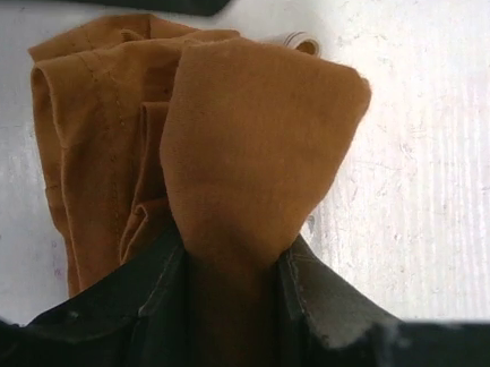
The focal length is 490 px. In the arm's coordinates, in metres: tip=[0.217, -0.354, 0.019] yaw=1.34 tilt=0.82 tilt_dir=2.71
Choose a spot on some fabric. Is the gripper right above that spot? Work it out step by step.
Fabric: at (195, 121)
Where the gripper would land: (237, 226)
Offset right in the image ≈ -0.016 m
Offset up in the image ≈ 0.031 m
Image right, in the arm's axes = (cos(yaw), sin(yaw)) = (cos(1.34), sin(1.34)) = (0.229, 0.973)
Image up, in the arm's axes = (-sin(yaw), cos(yaw)) = (-0.973, 0.229)
Move = offset right · image right + offset up · image up = -0.016 · (0.229, 0.973) + 0.031 · (-0.973, 0.229) = (-0.034, -0.008) m
Goal = tip + move = (0.217, -0.354) + (-0.034, -0.008) = (0.183, -0.362) m
Distance to move = √((-0.034)² + (-0.008)²) = 0.035 m
Lined up (within 0.02 m)? 0.035 ≥ 0.02, so no
